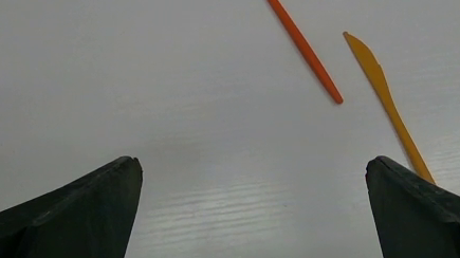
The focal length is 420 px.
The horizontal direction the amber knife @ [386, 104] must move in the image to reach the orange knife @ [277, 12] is left.
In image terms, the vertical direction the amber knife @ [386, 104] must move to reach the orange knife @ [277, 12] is up.
